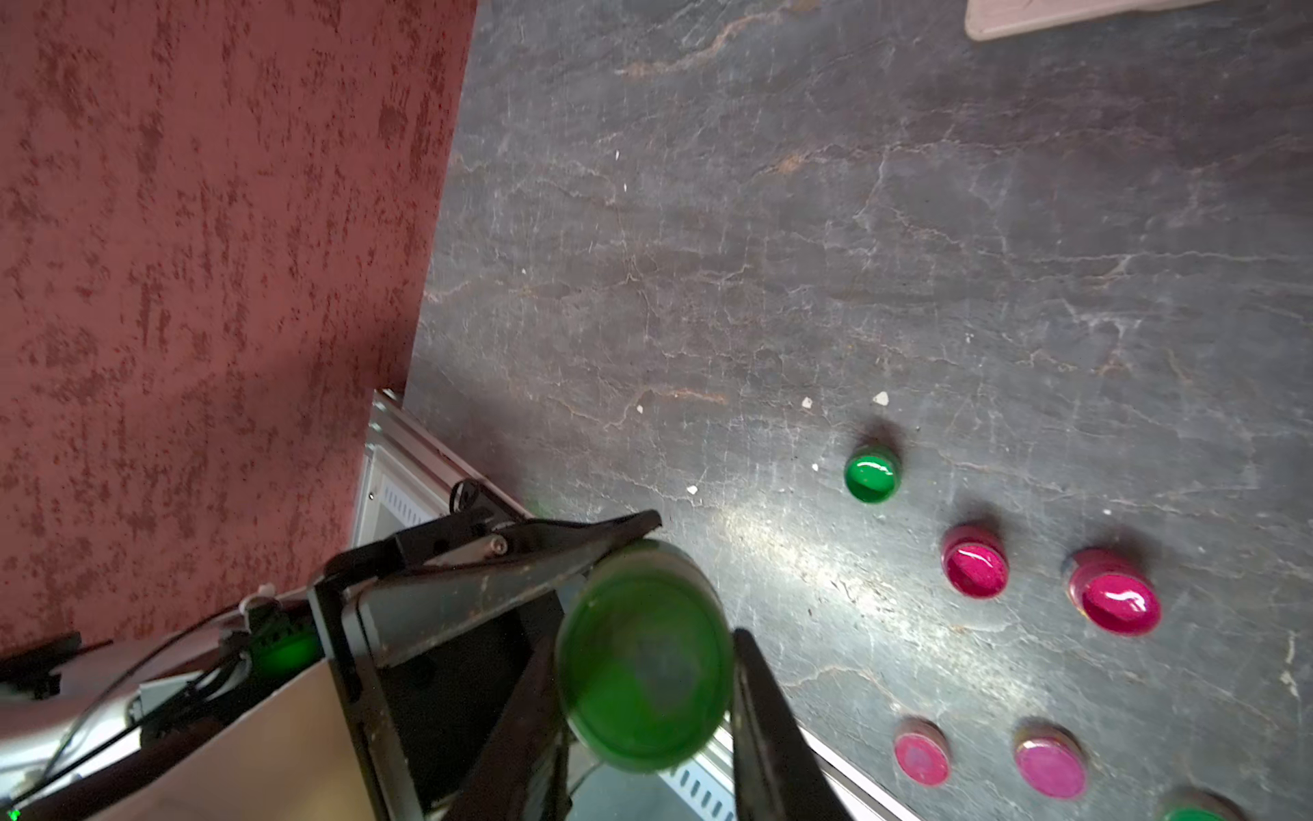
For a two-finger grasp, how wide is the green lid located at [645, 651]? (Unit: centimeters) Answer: 3.2 centimeters
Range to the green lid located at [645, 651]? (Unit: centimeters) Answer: 8.2 centimeters
